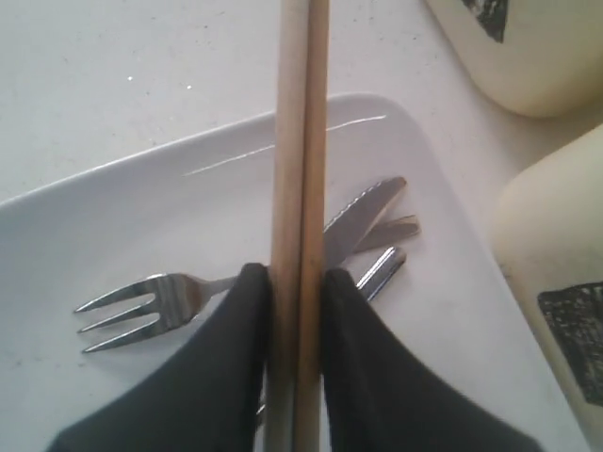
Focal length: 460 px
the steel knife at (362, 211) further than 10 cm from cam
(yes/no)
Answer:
yes
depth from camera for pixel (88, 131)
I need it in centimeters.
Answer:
23.6 cm
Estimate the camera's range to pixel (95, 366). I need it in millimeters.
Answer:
199 mm
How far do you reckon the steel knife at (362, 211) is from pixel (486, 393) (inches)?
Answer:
4.0 in
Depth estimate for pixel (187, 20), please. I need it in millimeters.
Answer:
270 mm
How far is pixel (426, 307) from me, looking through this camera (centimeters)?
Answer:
22.1 cm
